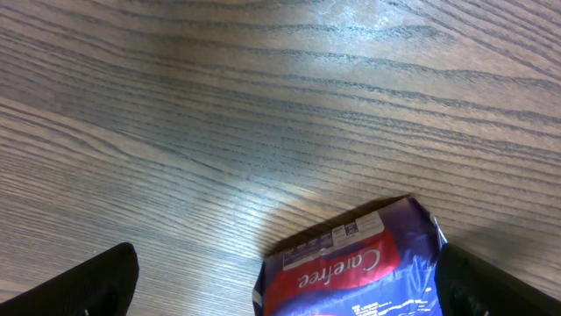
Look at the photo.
[INFO] left or right from the jaws to the packet: right
[INFO] forward distance from the gripper tips along the tool axis to the packet (millimeters): 49
